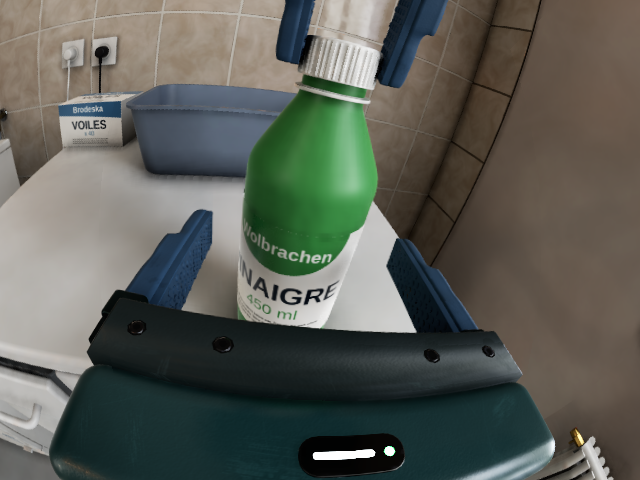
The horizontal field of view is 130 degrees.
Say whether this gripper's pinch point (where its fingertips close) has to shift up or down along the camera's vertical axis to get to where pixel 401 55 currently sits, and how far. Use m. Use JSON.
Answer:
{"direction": "up", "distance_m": 0.076}

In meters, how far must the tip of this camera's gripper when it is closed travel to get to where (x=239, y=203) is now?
0.222

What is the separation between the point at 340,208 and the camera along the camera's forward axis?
120 millimetres

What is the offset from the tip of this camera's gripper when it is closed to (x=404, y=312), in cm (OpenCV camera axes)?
(9.0, 7.0, 10.7)

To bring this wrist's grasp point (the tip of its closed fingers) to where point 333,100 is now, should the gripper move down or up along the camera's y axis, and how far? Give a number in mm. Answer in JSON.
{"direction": "up", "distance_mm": 58}

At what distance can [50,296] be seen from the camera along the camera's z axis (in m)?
0.166

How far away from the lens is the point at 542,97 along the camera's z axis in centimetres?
57.1

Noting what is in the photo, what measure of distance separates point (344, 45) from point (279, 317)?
0.144 m

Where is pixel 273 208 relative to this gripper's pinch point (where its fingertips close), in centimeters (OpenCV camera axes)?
(-1.2, -1.4, -3.1)

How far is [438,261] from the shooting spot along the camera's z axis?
106.2 cm

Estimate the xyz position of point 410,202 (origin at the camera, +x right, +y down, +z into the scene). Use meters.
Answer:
(0.378, -0.157, 1.129)

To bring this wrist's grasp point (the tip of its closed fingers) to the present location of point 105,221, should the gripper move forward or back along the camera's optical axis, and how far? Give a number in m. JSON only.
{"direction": "forward", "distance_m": 0.108}

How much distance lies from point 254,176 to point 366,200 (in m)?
0.052

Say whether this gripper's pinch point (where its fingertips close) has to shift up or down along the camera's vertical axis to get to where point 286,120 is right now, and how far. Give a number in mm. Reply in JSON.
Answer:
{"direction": "up", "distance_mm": 52}

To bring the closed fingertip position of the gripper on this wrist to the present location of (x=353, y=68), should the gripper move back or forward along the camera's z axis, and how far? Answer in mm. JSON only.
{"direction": "back", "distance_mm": 55}

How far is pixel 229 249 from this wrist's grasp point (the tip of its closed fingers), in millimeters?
150

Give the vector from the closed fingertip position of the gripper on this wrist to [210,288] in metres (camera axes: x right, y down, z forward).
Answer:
(-0.087, 0.042, 0.079)

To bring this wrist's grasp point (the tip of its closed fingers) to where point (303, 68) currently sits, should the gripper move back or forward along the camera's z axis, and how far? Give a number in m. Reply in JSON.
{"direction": "back", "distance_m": 0.048}

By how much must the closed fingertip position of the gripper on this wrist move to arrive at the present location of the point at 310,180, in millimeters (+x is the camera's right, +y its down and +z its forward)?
(4, -24, -40)

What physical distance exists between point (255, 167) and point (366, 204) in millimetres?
54
